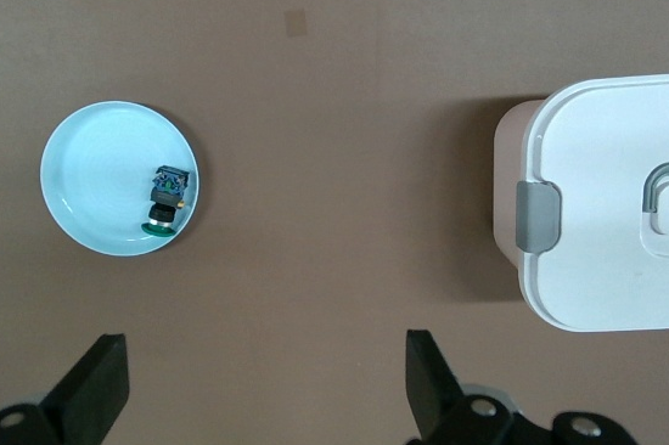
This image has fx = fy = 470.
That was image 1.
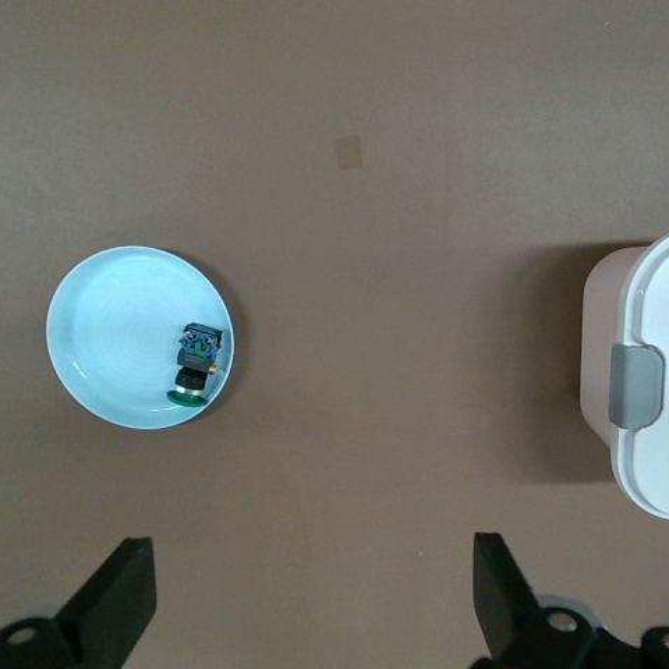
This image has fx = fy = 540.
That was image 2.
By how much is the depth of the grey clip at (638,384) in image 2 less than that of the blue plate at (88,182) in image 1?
0.164 m
